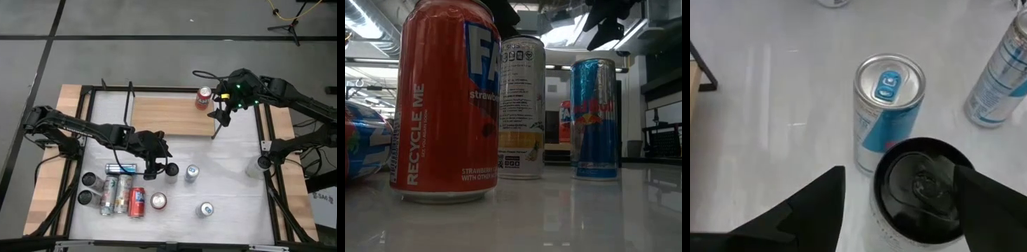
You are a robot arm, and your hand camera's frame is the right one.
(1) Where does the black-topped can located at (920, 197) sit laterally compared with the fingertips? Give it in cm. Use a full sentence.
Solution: The side-to-side move that centers the gripper on the black-topped can located at (920, 197) is 1.3 cm right.
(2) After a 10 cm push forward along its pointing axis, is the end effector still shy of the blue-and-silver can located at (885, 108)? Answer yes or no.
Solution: no
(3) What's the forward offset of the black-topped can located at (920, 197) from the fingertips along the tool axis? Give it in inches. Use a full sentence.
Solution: The black-topped can located at (920, 197) lies ahead of the gripper tips, along the gripper axis, by 0.7 in.
